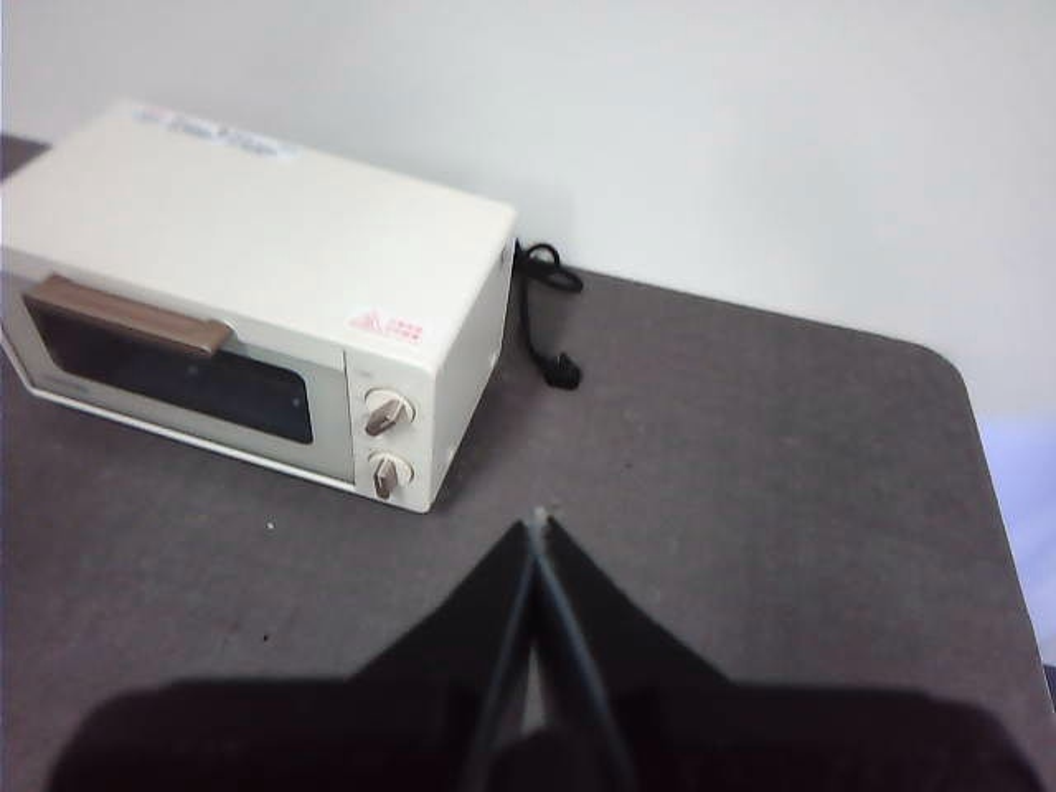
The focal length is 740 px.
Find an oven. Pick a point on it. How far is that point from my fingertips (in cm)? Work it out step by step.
Where the fingertips would meet: pixel (540, 537), depth ~ 13.4 cm
Oven: pixel (249, 281), depth ~ 51.6 cm
Ahead = object depth - fingertip depth = 51.6 - 13.4 = 38.2 cm
Right of the fingertips ~ -20.1 cm
Down from the fingertips ~ -10.4 cm
Straight-line distance = sqrt(ahead**2 + right**2 + down**2) = sqrt(38.2**2 + (-20.1)**2 + (-10.4)**2) = 44.4 cm
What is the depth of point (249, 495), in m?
0.63
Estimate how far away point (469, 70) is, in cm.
77.1
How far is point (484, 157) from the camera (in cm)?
84.0
